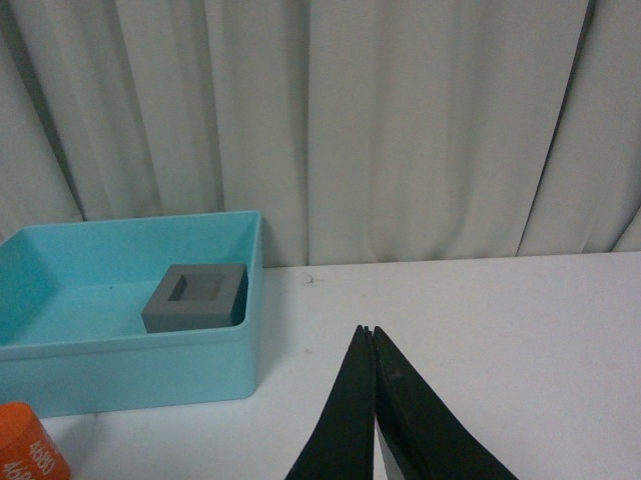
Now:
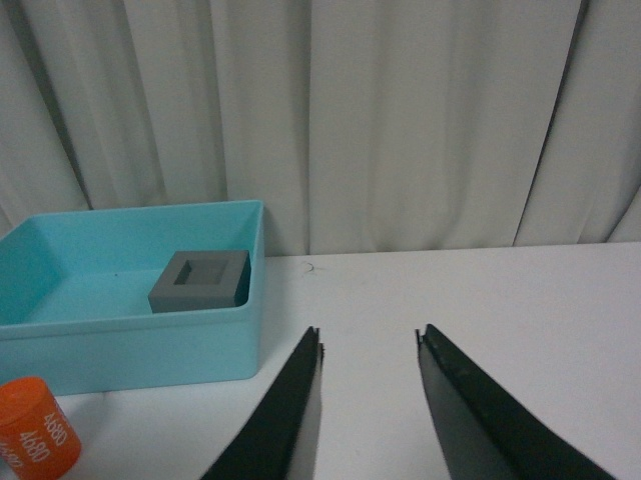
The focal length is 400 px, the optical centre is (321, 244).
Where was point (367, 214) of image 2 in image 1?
[367, 224]
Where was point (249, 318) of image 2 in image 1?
[246, 337]
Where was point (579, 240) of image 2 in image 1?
[584, 249]
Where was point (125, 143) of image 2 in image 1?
[119, 153]
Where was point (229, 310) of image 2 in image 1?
[225, 330]
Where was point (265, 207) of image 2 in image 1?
[263, 218]
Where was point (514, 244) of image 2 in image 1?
[517, 254]
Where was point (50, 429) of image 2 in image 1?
[36, 458]
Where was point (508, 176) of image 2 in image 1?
[512, 185]
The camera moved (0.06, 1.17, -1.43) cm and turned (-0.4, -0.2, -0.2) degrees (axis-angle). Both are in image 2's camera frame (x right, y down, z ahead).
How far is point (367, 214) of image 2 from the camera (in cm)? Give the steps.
Match in image 1: (367, 224)
Lens distortion: small
Without the rotation = (367, 224) rotated by (0.4, 0.2, 0.2) degrees = (369, 221)
Shift in y = 221 - 214 = 7 px, too small to triangulate
Depth: about 58.3 cm
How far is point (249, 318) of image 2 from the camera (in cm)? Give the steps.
Match in image 1: (246, 337)
Lens distortion: small
Without the rotation = (246, 337) rotated by (0.4, 0.2, 0.2) degrees = (247, 334)
Shift in y = 334 - 318 = 16 px
Pixels from centre = 334 - 244 = 90 px
Depth = (focal length * move down - pixels from centre * move ahead) / shift = (400 * 1.17 - 90 * (-1.43)) / 16 = (468 - (-128.7)) / 16 = 596.7 / 16 = 37.3 cm
